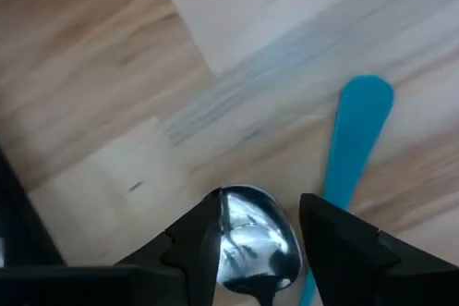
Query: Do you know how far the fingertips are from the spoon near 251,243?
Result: Measured from the fingertips, the spoon near 251,243 is 0.015 meters away.
